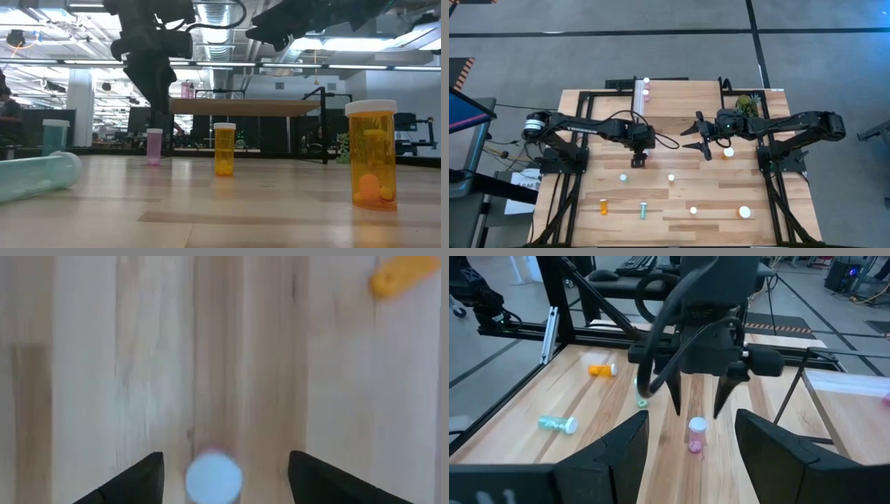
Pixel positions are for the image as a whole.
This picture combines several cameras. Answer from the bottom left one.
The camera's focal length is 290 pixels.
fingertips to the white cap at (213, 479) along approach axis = 2.3 cm
